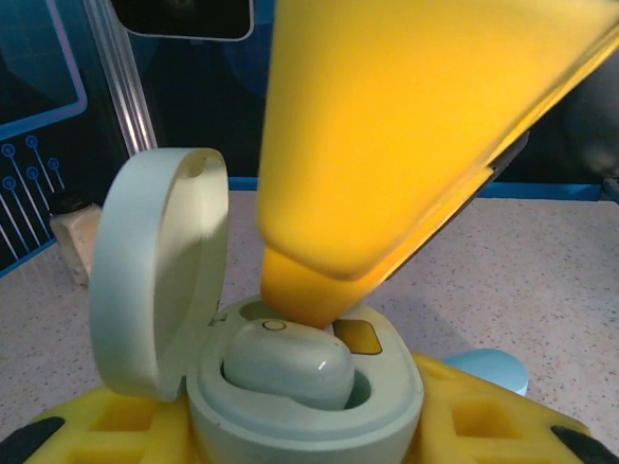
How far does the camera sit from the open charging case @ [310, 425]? 0.054 m
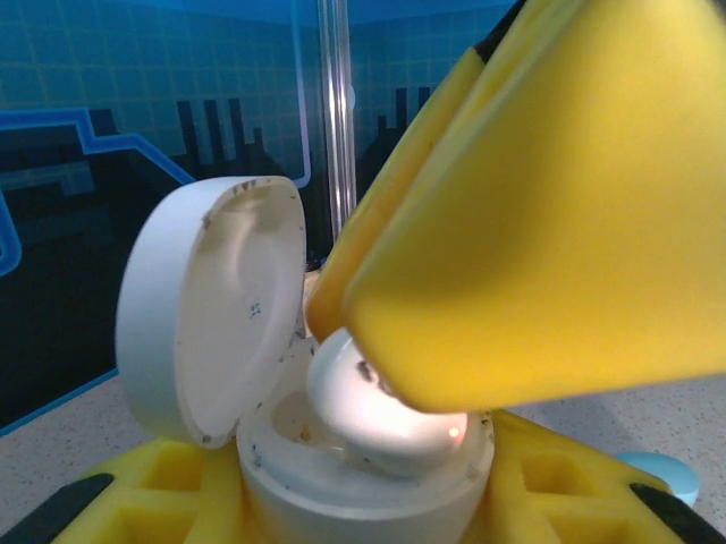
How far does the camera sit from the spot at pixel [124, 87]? 0.510 m
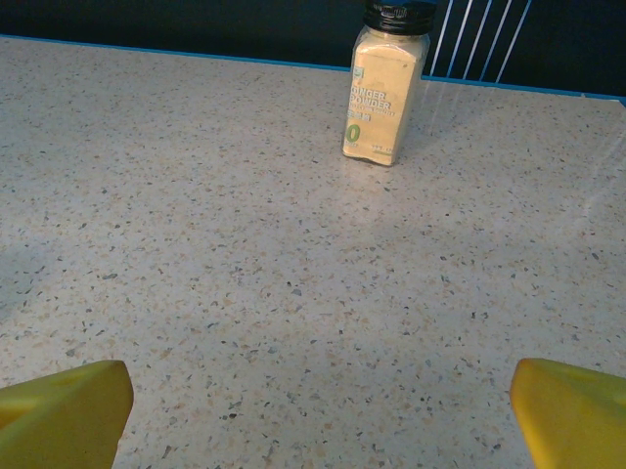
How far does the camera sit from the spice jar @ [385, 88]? 0.242 m
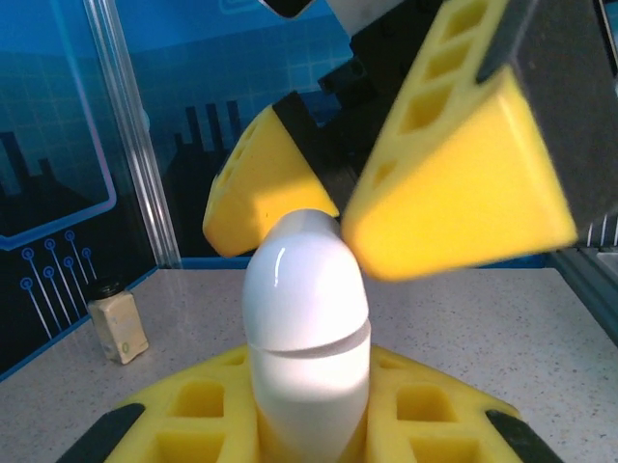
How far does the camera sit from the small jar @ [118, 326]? 0.451 m
